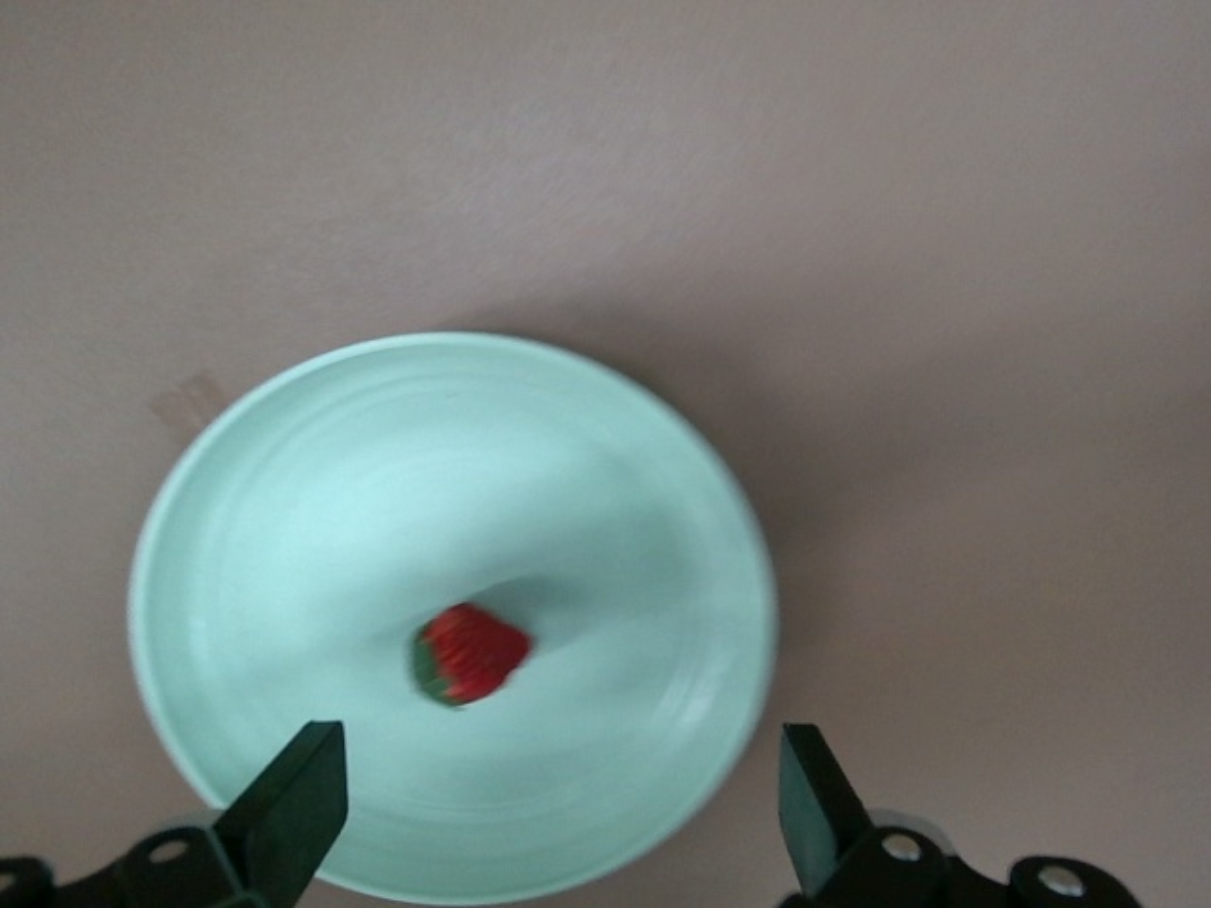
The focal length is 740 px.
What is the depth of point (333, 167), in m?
0.220
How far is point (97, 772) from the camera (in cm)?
26.1
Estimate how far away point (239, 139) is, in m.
0.217
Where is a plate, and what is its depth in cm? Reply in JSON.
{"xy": [282, 492], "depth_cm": 23.2}
